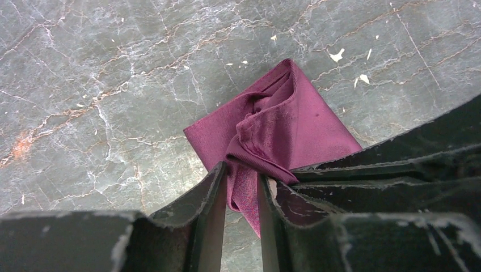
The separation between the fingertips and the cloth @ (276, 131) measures 4.0 cm.
